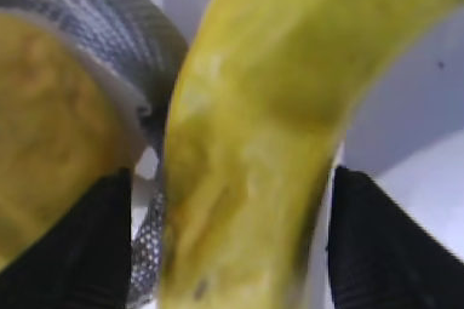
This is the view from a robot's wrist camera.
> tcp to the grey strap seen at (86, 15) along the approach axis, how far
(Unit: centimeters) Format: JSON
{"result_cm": 2.9}
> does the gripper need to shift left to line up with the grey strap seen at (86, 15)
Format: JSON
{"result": true}
